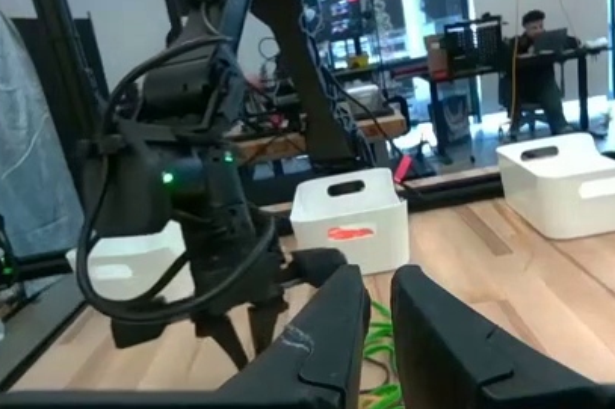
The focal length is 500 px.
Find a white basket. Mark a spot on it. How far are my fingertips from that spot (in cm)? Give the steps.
Where the fingertips would meet: at (386, 294), depth ≈ 10.9 cm
White basket: at (348, 216), depth ≈ 54.3 cm
Ahead = object depth - fingertip depth = 54.3 - 10.9 = 43.4 cm
Right of the fingertips ≈ 0.0 cm
Down from the fingertips ≈ -1.2 cm
Distance = √(ahead² + right² + down²) = √(43.4² + 0.0² + (-1.2)²) = 43.4 cm
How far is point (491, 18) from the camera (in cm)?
343.9
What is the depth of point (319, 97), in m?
0.66
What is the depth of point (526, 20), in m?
3.55
